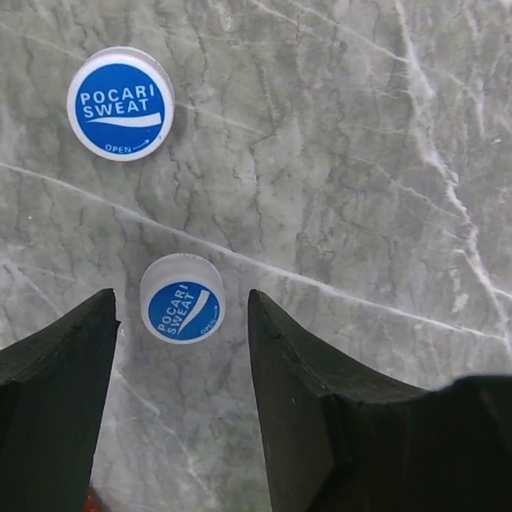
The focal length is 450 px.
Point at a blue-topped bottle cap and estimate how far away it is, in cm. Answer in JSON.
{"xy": [120, 93], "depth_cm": 12.1}
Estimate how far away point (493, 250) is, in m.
0.17
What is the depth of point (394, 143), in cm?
14.8
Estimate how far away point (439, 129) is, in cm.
14.6
